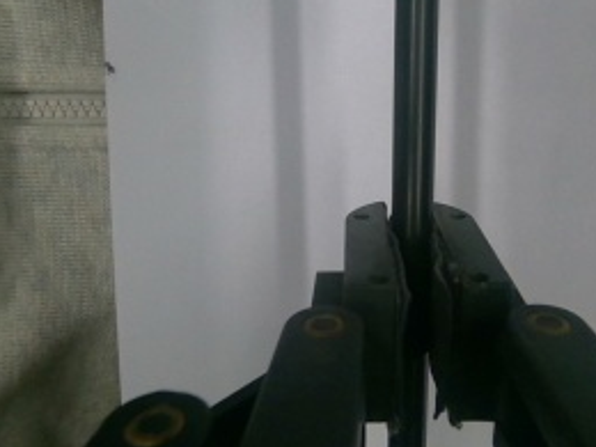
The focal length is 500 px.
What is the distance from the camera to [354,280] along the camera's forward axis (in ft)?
0.247

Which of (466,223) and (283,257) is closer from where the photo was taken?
(466,223)

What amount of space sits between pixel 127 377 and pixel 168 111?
8.2 centimetres

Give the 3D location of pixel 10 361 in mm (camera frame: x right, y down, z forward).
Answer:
(-91, 44, 173)

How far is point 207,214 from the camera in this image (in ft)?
0.501

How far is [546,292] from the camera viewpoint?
0.462 feet

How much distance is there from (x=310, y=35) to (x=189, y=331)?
0.095m

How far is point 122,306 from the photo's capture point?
0.158 m

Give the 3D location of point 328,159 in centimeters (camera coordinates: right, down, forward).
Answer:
(1.0, -1.9, 14.6)

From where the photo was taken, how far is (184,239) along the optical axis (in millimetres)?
154

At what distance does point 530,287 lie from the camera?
0.463 ft

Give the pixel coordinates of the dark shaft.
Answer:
(416, 74)

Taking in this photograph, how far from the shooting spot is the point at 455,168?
0.141 meters

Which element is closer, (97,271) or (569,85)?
(569,85)

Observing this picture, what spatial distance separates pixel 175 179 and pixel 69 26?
67 millimetres

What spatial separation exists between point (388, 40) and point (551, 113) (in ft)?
0.170

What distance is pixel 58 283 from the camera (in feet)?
0.578

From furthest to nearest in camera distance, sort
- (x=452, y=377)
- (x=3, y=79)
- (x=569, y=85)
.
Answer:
(x=3, y=79) > (x=569, y=85) > (x=452, y=377)
